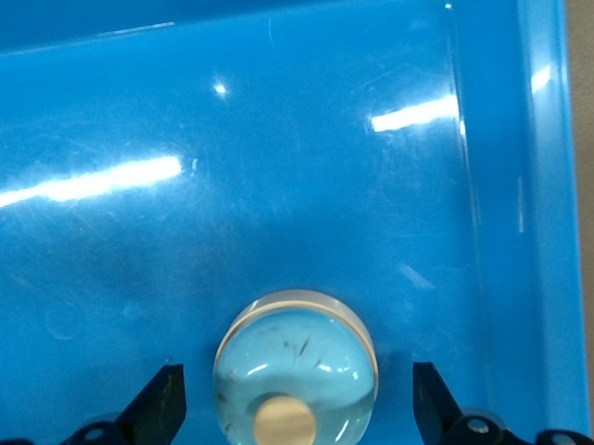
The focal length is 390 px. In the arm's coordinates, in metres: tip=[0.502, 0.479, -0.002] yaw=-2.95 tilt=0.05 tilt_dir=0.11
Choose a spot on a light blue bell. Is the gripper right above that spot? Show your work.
Light blue bell: at (302, 349)
Spot straight below the gripper: (298, 370)
Offset right in the image ≈ 0.005 m
Offset up in the image ≈ 0.024 m
Image right, in the arm's axes = (cos(yaw), sin(yaw)) = (cos(-2.95), sin(-2.95)) = (-0.982, -0.190)
Image up, in the arm's axes = (-sin(yaw), cos(yaw)) = (0.190, -0.982)
Move = offset right * image right + offset up * image up = 0.005 * (-0.982, -0.190) + 0.024 * (0.190, -0.982) = (0.000, -0.025) m
Goal = tip + move = (0.502, 0.479) + (0.000, -0.025) = (0.502, 0.454) m
Distance to move = sqrt(0.000^2 + (-0.025)^2) = 0.025 m
Lined up (within 0.02 m)? 0.025 >= 0.02, so no
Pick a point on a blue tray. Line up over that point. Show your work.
Blue tray: at (548, 187)
Spot straight below the gripper: (298, 370)
Offset right in the image ≈ 0.083 m
Offset up in the image ≈ 0.077 m
Image right, in the arm's axes = (cos(yaw), sin(yaw)) = (cos(-2.95), sin(-2.95)) = (-0.982, -0.190)
Image up, in the arm's axes = (-sin(yaw), cos(yaw)) = (0.190, -0.982)
Move = offset right * image right + offset up * image up = 0.083 * (-0.982, -0.190) + 0.077 * (0.190, -0.982) = (-0.067, -0.091) m
Goal = tip + move = (0.502, 0.479) + (-0.067, -0.091) = (0.435, 0.388) m
Distance to move = sqrt((-0.067)^2 + (-0.091)^2) = 0.113 m
Lined up before moving (within 0.02 m)? 0.113 >= 0.02, so no
